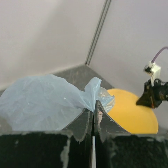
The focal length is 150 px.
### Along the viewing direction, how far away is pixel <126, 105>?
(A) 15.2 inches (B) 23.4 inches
B

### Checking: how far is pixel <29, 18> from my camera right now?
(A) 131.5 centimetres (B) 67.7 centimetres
B

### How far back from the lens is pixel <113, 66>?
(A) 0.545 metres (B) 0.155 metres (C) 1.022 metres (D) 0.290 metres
C

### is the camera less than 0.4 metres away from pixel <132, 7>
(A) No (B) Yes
A

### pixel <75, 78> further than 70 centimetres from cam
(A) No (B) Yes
B

